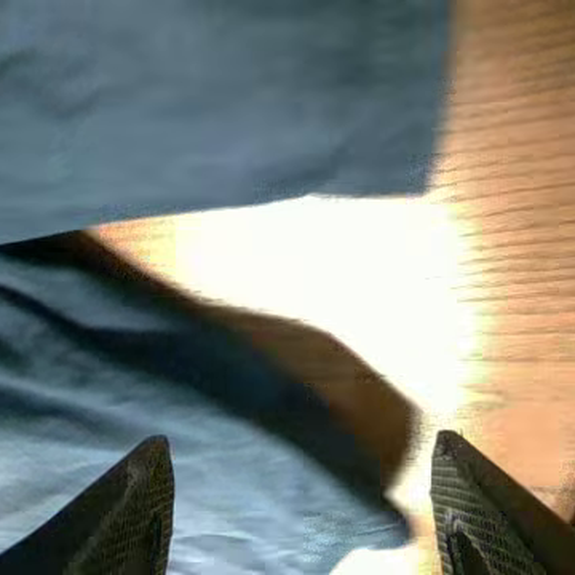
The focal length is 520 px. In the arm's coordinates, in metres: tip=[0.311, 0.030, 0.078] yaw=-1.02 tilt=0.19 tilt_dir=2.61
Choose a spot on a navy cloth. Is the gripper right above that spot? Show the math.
Navy cloth: pixel (10, 120)
Going straight down, the gripper lands at: (346, 256)
Gap right in the picture ≈ -0.113 m
Gap up in the picture ≈ 0.040 m
Picture right, in the arm's axes = (cos(yaw), sin(yaw)) = (cos(-1.02), sin(-1.02)) = (0.523, -0.852)
Picture up, in the arm's axes = (-sin(yaw), cos(yaw)) = (0.852, 0.523)
Move = gap right × picture right + gap up × picture up = -0.113 × (0.523, -0.852) + 0.040 × (0.852, 0.523) = (-0.025, 0.117) m
Goal = tip + move = (0.311, 0.030) + (-0.025, 0.117) = (0.286, 0.147) m
Distance to move = √((-0.025)² + 0.117²) = 0.120 m
Lined up (within 0.02 m)? 0.120 ≥ 0.02, so no
